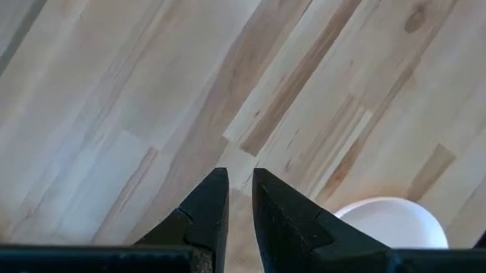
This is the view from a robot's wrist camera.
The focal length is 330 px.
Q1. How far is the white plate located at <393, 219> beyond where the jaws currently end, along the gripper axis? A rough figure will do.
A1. Still 23 centimeters.

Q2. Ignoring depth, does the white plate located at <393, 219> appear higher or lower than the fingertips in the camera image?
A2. In the camera image, the white plate located at <393, 219> appears lower than the fingertips.

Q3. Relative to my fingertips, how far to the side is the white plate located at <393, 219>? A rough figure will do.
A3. It comes to 20 centimeters to the right.

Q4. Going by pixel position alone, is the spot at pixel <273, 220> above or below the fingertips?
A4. The spot at pixel <273, 220> appears below the fingertips in the image.

